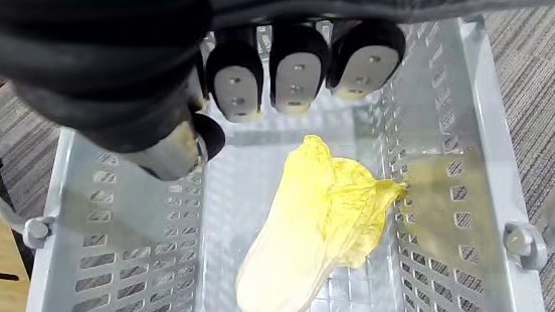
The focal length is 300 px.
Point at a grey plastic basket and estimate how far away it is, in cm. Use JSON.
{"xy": [136, 268], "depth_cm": 23.6}
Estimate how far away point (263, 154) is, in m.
0.351
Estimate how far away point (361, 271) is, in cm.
29.4
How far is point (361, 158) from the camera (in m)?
0.325
